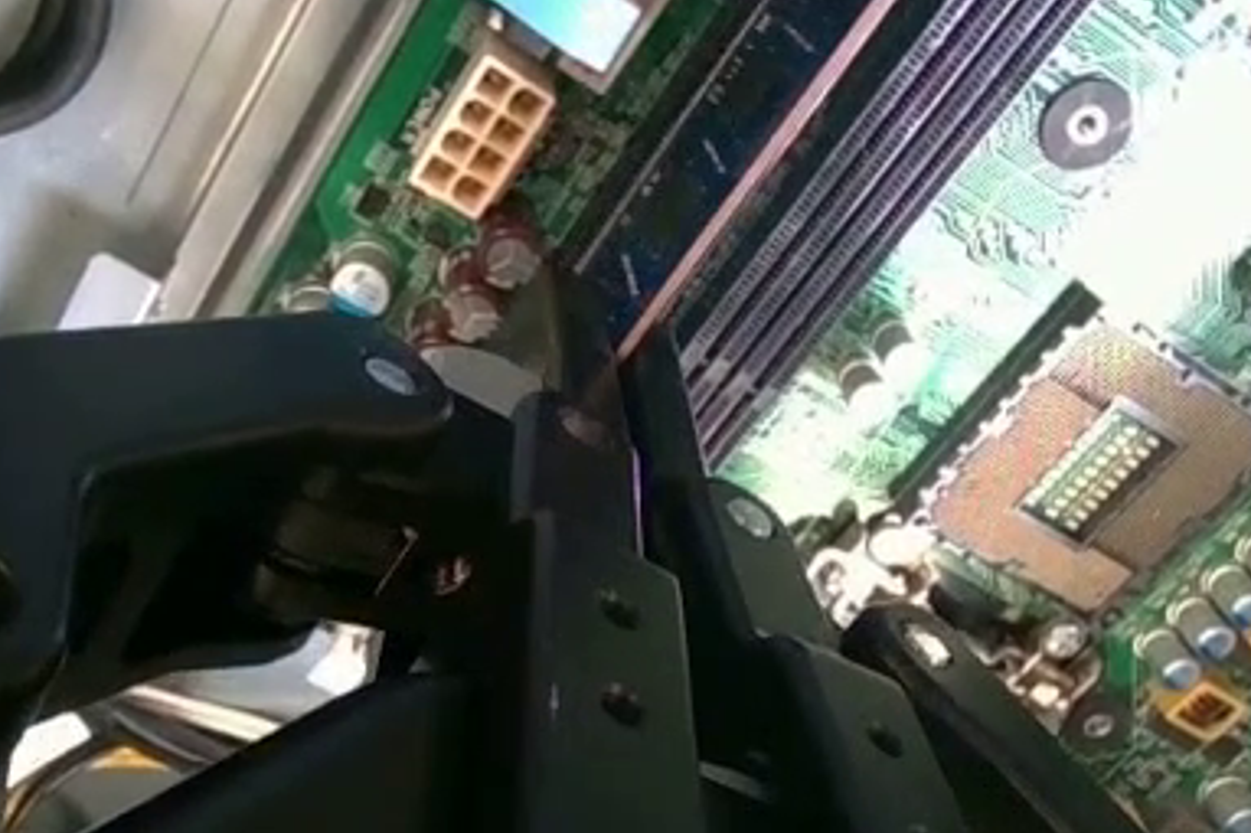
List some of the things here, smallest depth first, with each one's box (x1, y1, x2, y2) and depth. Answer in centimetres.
1. cylindrical capacitor: [477, 209, 545, 294]; 16.0 cm
2. cylindrical capacitor: [441, 252, 503, 346]; 16.3 cm
3. cylindrical capacitor: [330, 238, 398, 317]; 16.6 cm
4. cylindrical capacitor: [278, 281, 333, 314]; 17.2 cm
5. cylindrical capacitor: [1169, 598, 1238, 663]; 20.2 cm
6. cylindrical capacitor: [1133, 627, 1202, 693]; 20.6 cm

